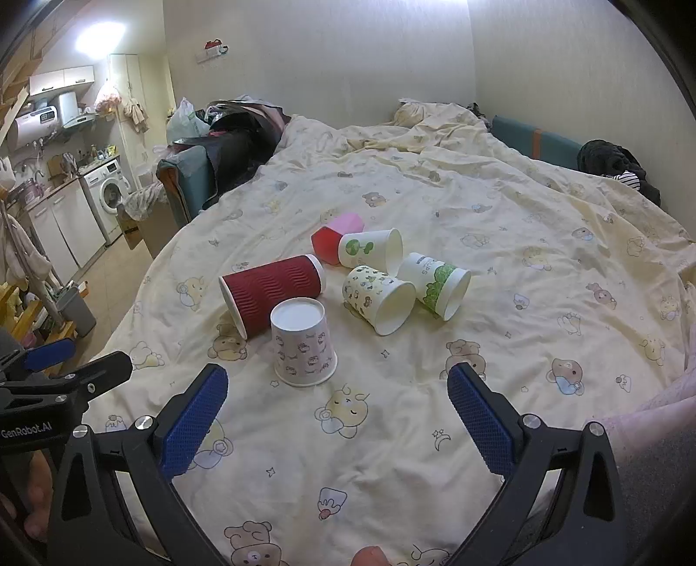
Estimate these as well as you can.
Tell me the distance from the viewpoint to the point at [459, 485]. Maybe 6.3 in.
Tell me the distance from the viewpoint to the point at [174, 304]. Maybe 14.4 in.
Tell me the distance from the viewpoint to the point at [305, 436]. Maybe 8.6 in.
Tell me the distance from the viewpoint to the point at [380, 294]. Maybe 11.5 in.
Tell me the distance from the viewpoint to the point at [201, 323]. Maybe 13.7 in.
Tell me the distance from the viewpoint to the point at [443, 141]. Maybe 41.2 in.
